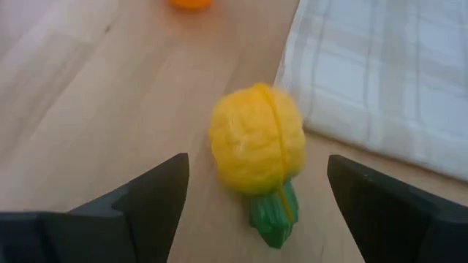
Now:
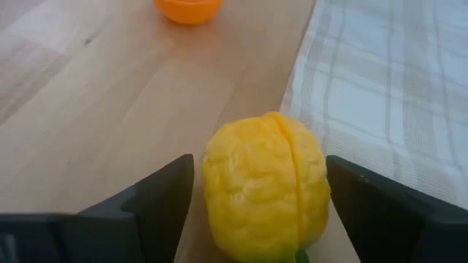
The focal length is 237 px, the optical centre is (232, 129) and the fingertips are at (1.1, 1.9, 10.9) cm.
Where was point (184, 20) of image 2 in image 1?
[187, 5]
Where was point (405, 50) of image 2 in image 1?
[386, 22]
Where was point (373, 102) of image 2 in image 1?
[354, 71]
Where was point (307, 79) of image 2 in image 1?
[297, 54]
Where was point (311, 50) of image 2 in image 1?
[301, 27]
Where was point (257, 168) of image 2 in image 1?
[249, 126]
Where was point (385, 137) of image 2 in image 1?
[362, 101]
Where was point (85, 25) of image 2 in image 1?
[103, 14]
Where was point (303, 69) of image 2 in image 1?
[293, 45]
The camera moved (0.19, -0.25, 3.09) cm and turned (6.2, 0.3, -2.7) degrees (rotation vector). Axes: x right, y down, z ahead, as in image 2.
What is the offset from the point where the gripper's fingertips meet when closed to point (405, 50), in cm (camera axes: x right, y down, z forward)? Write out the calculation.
Same point in image 1: (386, 22)
Lens distortion: small
Corrected for the turn = (386, 22) rotated by (-6.2, -0.3, 2.7) degrees = (382, 59)
Shift in x = 382 − 405 = -23 px
Pixels from centre = 382 − 232 = 150 px
Depth = (focal length × move right − pixels from centre × move ahead) / shift = (237 × 0.19 − 150 × 3.09) / (-23) = (45.03 − 463.5) / (-23) = -418.47 / (-23) = 18.2 cm
Right of the camera ≈ 13.4 cm
Down from the camera ≈ -6.2 cm
From the fingertips = (right, down, depth) − fingertips = (13.4, -6.2, 18.2) − (1.1, 1.9, 10.9) = (12.3, -8.1, 7.3) cm
Between the fingers? no
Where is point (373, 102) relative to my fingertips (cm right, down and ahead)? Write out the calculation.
Same point in image 1: (354, 71)
Lens distortion: small
Corrected for the turn = (354, 71) rotated by (-6.2, -0.3, 2.7) degrees = (352, 103)
Shift in x = 352 − 373 = -21 px
Pixels from centre = 352 − 232 = 120 px
Depth = (focal length × move right − pixels from centre × move ahead) / shift = (237 × 0.19 − 120 × 3.09) / (-21) = (45.03 − 370.8) / (-21) = -325.77 / (-21) = 15.5 cm
Right of the camera = (x − centre x) × depth / focal length = (373 − 232) × 15.5 / 237 = 9.2 cm
Down from the camera = (y − centre y) × depth / focal length = (102 − 129) × 15.5 / 237 = -1.8 cm
From the fingertips = (right, down, depth) − fingertips = (9.2, -1.8, 15.5) − (1.1, 1.9, 10.9) = (8.1, -3.7, 4.6) cm
Between the fingers? no
